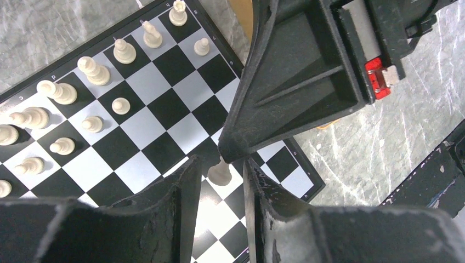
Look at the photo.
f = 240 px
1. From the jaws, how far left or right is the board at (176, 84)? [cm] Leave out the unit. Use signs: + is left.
5.1
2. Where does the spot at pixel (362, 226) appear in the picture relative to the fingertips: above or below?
below
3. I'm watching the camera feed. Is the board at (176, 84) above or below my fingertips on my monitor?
above
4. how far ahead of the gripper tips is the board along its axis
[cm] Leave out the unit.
10.9
